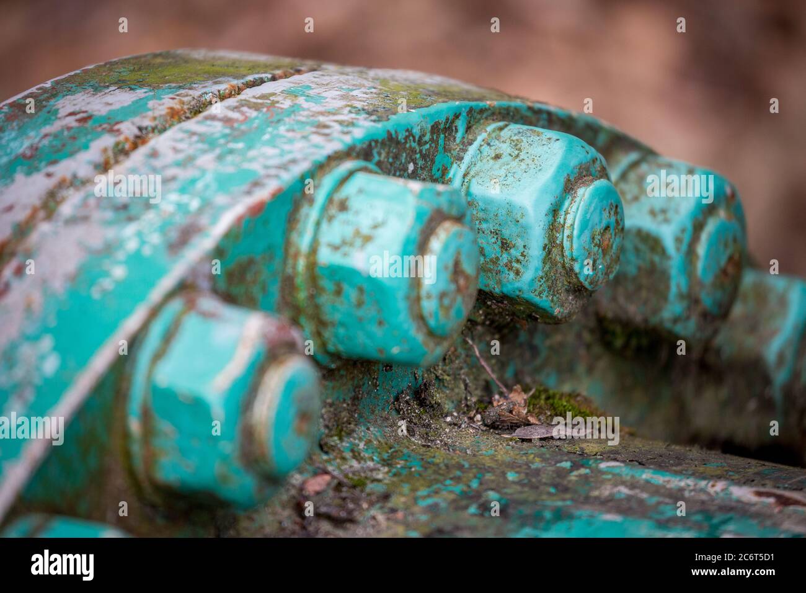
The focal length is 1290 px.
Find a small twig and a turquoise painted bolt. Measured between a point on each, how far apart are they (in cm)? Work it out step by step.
Small twig: pixel (487, 367), depth ~ 27.0 cm
Turquoise painted bolt: pixel (219, 404), depth ~ 19.7 cm
Difference across the image ~ 4.6 cm
Depth difference = 27.0 - 19.7 = 7.3 cm
Straight-line distance = sqrt(difference across the image**2 + depth difference**2) = sqrt(4.6**2 + 7.3**2) = 8.6 cm
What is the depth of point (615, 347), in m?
0.310
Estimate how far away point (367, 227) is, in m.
0.218
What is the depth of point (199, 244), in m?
0.211
